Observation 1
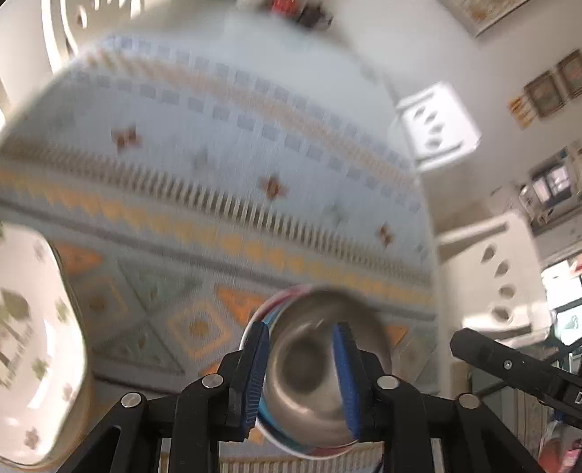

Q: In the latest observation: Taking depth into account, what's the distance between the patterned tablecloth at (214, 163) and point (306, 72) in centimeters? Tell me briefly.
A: Roughly 40.3 cm in a straight line.
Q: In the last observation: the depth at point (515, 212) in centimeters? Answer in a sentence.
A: It's 58.0 cm away.
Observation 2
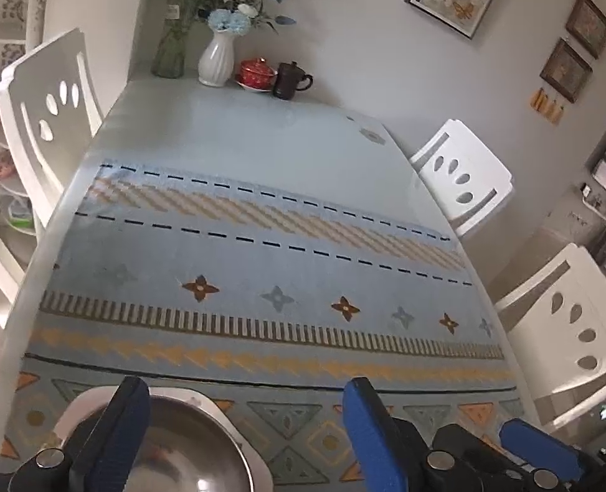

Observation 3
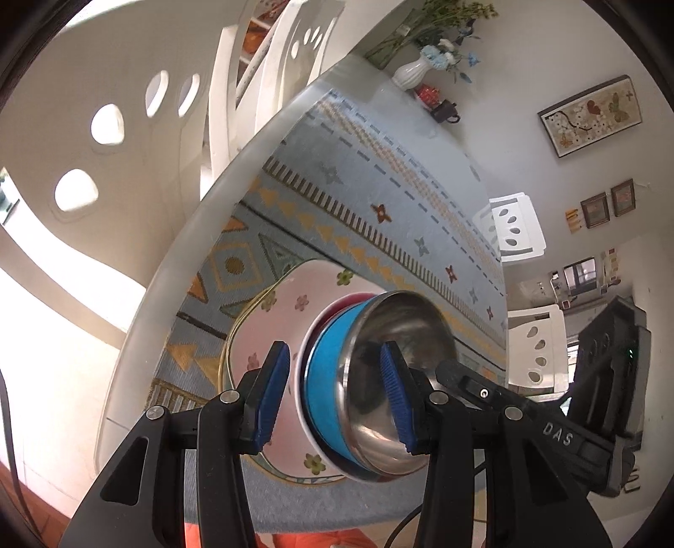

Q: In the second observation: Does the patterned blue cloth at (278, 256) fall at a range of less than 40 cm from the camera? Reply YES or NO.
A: NO
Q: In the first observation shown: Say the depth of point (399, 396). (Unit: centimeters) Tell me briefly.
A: 6.6 cm from the camera.
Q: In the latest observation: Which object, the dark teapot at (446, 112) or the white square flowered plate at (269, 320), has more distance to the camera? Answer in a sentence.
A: It's the dark teapot.
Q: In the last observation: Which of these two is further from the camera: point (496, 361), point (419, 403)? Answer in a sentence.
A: Point (496, 361), it's more distant.
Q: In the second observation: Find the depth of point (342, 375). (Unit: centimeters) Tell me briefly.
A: Somewhere near 44.0 cm.
